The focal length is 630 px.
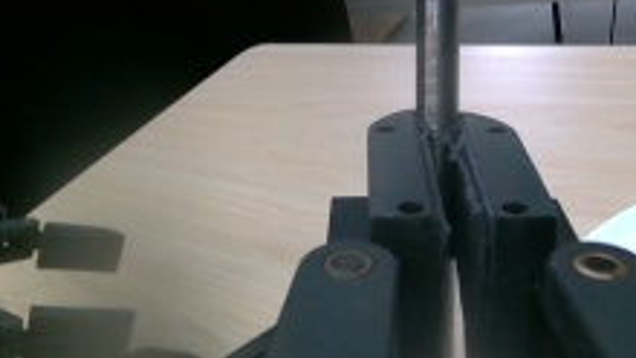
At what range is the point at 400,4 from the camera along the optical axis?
1668 mm

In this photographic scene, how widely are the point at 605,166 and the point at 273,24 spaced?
4.012 ft

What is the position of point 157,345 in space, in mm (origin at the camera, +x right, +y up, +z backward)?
(-88, -92, -369)

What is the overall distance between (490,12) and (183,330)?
1.949m

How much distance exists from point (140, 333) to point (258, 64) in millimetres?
352

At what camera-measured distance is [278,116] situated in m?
0.549

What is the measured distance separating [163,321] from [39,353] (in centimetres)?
12.7

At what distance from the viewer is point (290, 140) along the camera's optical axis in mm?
510

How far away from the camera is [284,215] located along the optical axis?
0.430 meters

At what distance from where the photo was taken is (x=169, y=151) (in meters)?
0.562

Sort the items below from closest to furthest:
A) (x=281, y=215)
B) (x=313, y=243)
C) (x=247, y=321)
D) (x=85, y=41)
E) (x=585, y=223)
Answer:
(x=585, y=223), (x=247, y=321), (x=313, y=243), (x=281, y=215), (x=85, y=41)

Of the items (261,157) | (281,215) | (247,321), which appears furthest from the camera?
(261,157)

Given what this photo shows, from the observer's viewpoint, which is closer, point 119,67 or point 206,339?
point 206,339

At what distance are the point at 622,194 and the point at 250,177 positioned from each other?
266 millimetres

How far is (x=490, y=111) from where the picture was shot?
0.449 m

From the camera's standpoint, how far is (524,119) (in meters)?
0.425

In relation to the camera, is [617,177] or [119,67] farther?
[119,67]

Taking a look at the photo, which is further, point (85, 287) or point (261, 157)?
point (261, 157)

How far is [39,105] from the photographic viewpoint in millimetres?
1325

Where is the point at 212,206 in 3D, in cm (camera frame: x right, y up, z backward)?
(-7.5, -1.9, -46.7)

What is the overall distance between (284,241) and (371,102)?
0.165 meters

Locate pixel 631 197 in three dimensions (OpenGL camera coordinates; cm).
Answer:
(17.3, -1.1, -33.1)

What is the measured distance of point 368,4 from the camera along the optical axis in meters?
1.722
